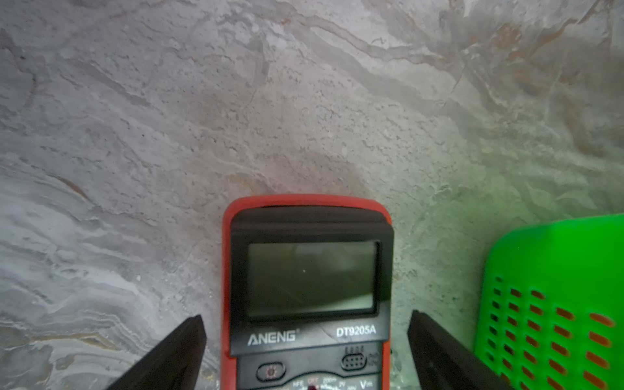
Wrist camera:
gripper has to go left to reach the green basket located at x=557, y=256?
(a) Yes
(b) No
Answer: (b) No
pointing at the red multimeter: required horizontal and vertical move
(in centimetres) Roughly is fine.
Answer: 0 cm to the right, 1 cm up.
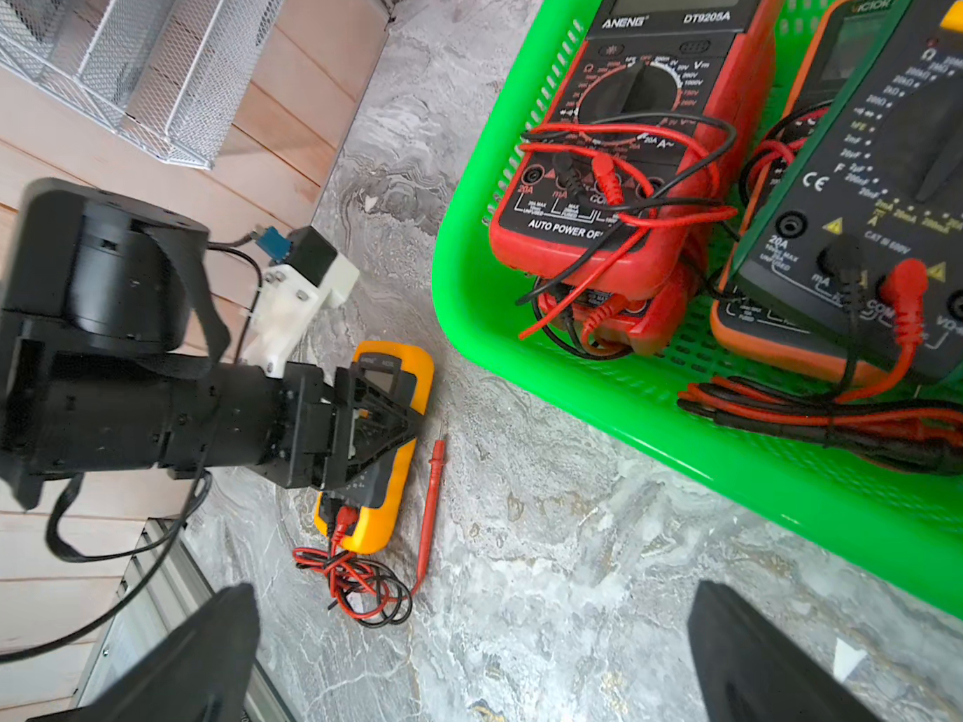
gripper has to go left to reach the loose red probe?
(a) No
(b) Yes
Answer: (b) Yes
pointing at the green basket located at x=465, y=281: required horizontal and vertical move
(in centimetres) Roughly is fine.
Answer: 1 cm to the left, 0 cm up.
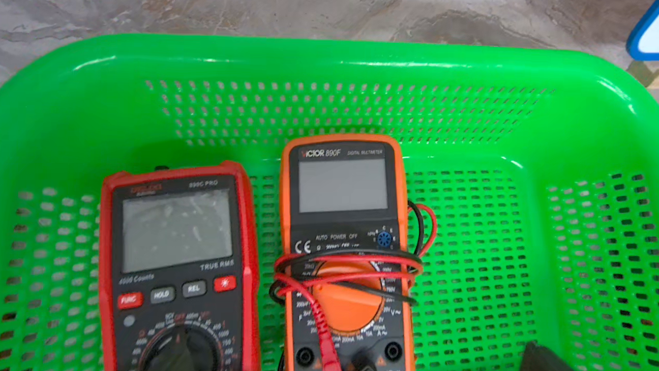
gripper has to go left to reach the red multimeter located at x=178, y=257?
(a) Yes
(b) No
Answer: (a) Yes
